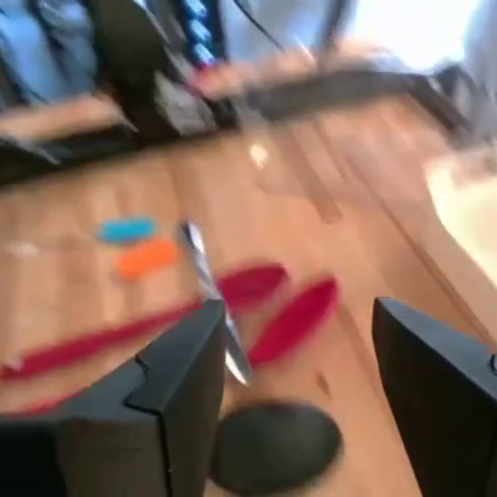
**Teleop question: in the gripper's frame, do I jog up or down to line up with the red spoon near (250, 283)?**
Down.

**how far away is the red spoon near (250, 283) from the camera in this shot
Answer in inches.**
16.7 inches.

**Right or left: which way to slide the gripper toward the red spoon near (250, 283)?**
Left.

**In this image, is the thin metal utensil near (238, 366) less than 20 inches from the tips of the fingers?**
Yes.

